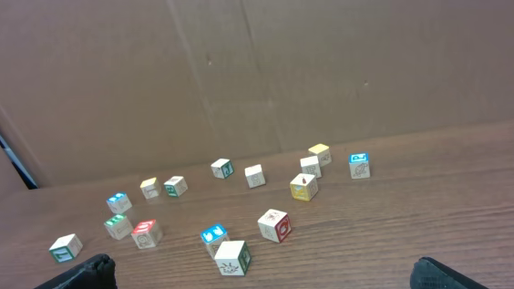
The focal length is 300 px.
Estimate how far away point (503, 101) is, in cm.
51.9
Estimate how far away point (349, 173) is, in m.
0.50
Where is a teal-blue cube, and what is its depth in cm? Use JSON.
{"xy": [213, 234], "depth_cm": 39.0}
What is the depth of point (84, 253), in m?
0.49
